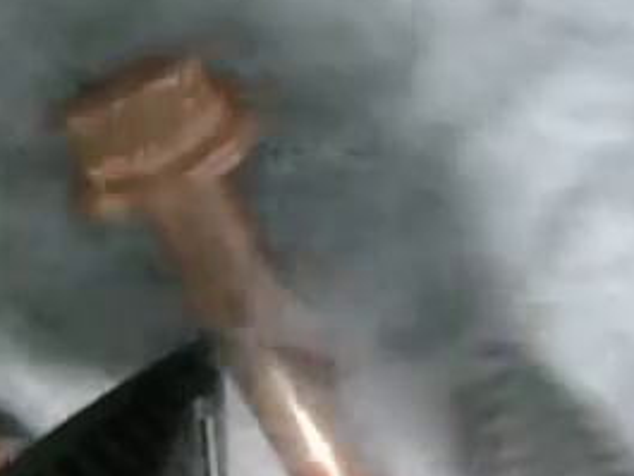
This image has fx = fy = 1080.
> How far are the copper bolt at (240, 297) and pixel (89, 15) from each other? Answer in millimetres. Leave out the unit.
33
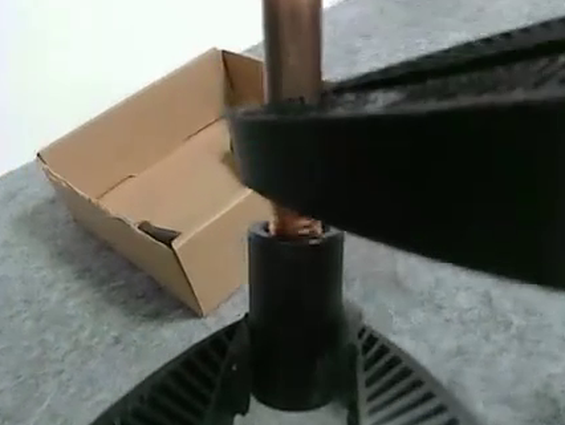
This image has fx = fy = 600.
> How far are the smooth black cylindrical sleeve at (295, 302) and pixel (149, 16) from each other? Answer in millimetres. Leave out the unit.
443
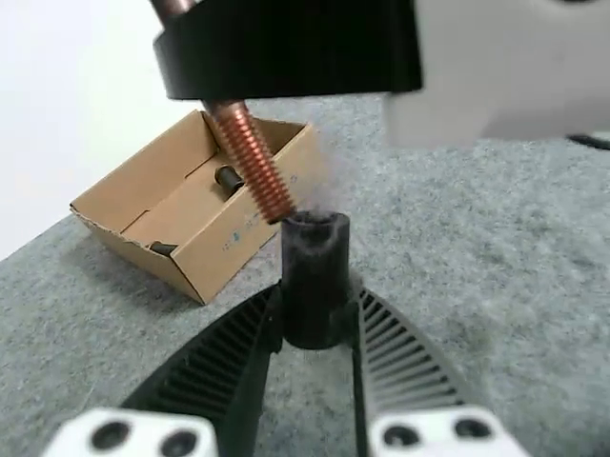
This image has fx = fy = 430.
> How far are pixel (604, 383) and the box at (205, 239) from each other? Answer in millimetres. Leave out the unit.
227
